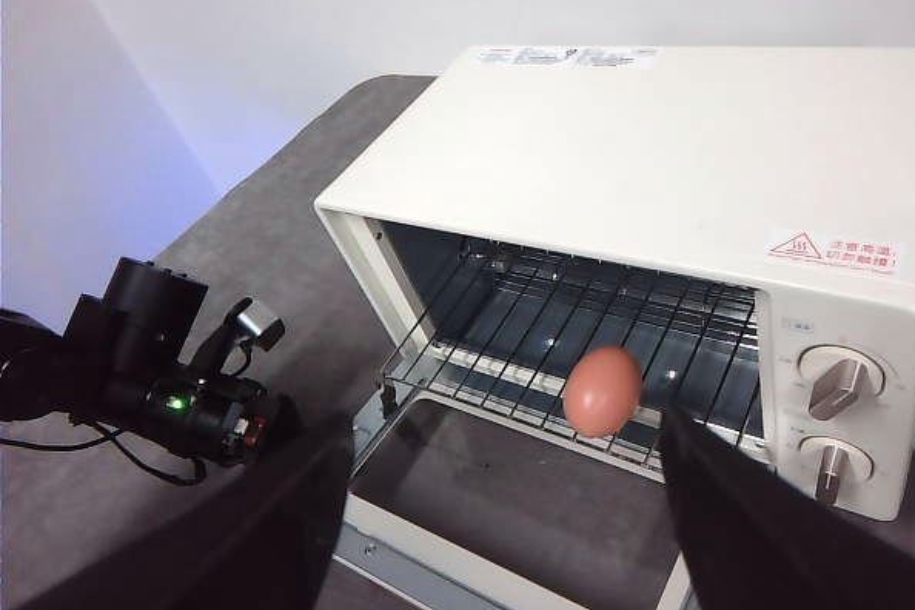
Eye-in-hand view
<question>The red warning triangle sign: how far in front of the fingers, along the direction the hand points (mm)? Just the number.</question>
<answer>191</answer>
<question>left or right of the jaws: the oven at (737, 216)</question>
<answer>right</answer>
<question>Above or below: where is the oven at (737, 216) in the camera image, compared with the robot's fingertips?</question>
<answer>above</answer>
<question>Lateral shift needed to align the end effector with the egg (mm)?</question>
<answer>right: 60</answer>
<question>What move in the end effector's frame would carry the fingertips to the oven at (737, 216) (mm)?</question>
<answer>right: 113, then down: 29, then forward: 221</answer>
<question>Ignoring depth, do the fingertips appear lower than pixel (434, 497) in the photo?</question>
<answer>no</answer>
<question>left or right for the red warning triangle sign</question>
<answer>right</answer>
